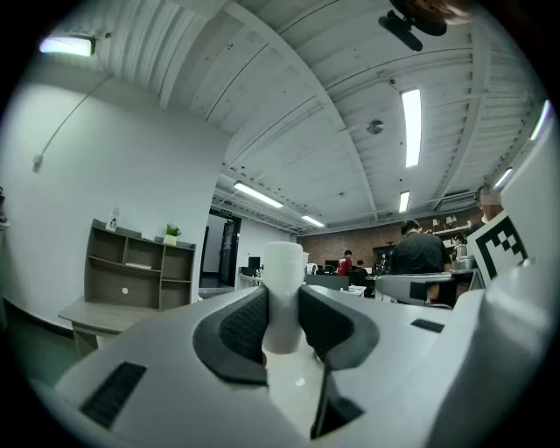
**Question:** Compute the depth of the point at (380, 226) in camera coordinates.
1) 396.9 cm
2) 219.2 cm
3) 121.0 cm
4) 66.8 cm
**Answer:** 1) 396.9 cm

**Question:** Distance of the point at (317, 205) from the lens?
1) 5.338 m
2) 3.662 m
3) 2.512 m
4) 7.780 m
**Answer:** 2) 3.662 m

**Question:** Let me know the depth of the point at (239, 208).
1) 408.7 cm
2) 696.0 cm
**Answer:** 1) 408.7 cm

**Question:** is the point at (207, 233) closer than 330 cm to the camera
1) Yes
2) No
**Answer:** 2) No

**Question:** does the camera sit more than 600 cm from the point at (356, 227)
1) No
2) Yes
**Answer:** 1) No

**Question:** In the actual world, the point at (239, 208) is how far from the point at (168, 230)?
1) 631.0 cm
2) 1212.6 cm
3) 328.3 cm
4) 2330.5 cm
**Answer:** 3) 328.3 cm

